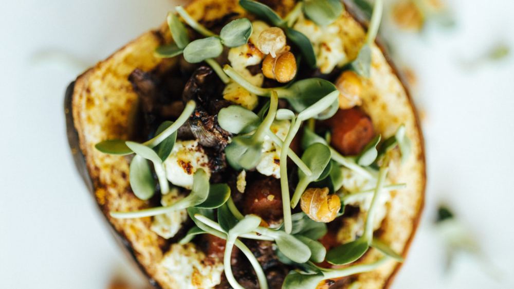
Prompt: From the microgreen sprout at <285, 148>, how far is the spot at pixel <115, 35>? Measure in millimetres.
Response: Roughly 85 millimeters.

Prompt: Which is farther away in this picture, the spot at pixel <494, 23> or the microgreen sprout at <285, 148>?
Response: The spot at pixel <494, 23> sits farther back.

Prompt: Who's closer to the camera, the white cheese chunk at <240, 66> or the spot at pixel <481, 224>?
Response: I'd say the white cheese chunk at <240, 66>.

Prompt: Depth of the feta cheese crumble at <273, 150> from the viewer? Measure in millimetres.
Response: It's 122 millimeters away.

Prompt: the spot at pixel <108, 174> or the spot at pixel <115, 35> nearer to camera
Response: The spot at pixel <108, 174>, by the look of it.

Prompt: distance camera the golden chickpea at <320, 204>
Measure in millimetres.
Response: Approximately 117 millimeters.

